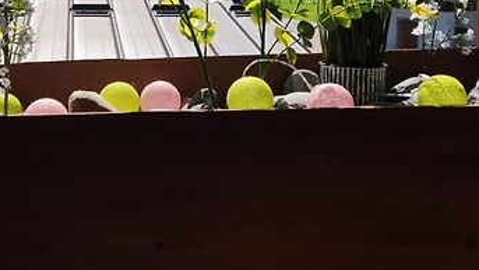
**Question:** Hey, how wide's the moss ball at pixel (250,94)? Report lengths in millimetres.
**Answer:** about 66 millimetres

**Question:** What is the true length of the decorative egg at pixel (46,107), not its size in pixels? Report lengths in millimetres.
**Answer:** about 55 millimetres

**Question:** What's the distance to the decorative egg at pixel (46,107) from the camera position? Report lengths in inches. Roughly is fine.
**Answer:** about 61 inches

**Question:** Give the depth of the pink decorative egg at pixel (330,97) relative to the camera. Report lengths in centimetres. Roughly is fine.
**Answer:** about 155 centimetres

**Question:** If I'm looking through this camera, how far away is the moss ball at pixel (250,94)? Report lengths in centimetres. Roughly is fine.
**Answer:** about 156 centimetres

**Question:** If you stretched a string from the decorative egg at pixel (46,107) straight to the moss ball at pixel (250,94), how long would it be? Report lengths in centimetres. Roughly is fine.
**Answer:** about 29 centimetres

